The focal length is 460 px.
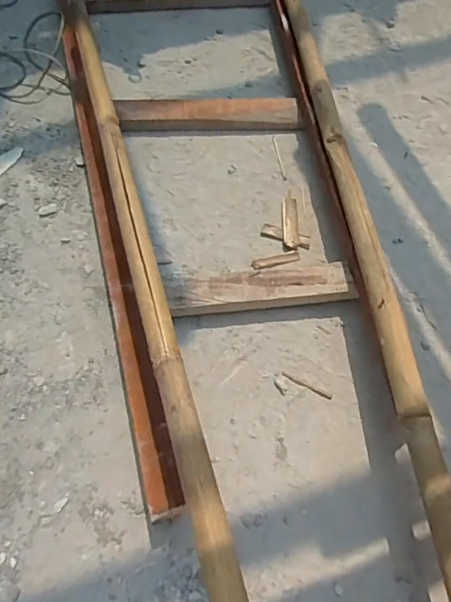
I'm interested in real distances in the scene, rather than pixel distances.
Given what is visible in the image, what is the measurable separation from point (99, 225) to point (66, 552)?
1.646ft

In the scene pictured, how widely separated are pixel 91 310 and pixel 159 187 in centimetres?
27.8

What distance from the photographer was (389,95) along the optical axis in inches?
41.49

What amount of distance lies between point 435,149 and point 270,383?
644 millimetres

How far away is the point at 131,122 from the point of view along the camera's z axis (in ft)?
3.055

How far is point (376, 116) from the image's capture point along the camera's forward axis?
1026mm

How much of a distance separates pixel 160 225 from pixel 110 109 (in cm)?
23.9

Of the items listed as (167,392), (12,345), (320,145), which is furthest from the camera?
(320,145)

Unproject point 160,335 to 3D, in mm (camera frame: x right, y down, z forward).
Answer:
(-79, 39, 562)

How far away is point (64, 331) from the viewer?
80.6cm

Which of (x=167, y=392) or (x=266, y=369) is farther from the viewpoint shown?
(x=266, y=369)

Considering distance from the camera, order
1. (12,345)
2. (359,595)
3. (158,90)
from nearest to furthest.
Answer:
(359,595), (12,345), (158,90)

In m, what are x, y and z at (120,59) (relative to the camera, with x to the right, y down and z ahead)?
(-0.249, -0.576, 1.047)

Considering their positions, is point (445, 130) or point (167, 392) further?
point (445, 130)

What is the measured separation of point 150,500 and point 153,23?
3.399ft

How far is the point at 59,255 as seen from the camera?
2.791 feet

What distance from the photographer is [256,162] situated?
3.110ft

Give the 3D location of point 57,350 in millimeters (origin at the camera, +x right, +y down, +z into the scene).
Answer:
(-286, 81, 794)

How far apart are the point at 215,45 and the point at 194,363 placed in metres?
0.778

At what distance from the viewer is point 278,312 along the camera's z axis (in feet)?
2.713

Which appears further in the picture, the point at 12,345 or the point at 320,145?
the point at 320,145

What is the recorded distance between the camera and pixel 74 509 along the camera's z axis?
0.710 meters

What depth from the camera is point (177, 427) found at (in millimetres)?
521
